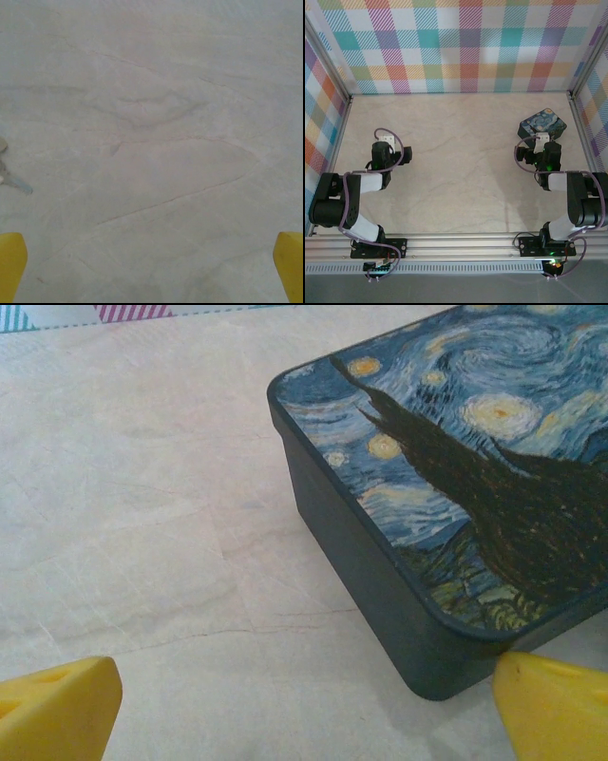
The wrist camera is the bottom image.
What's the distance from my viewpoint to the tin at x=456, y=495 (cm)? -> About 10.8 cm.
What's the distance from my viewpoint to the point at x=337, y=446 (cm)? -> About 12.5 cm.
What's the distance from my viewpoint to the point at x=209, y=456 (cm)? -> About 24.4 cm.
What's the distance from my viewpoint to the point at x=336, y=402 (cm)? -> About 13.7 cm.
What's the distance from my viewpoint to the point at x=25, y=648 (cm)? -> About 17.9 cm.
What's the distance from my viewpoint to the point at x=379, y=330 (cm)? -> About 31.3 cm.
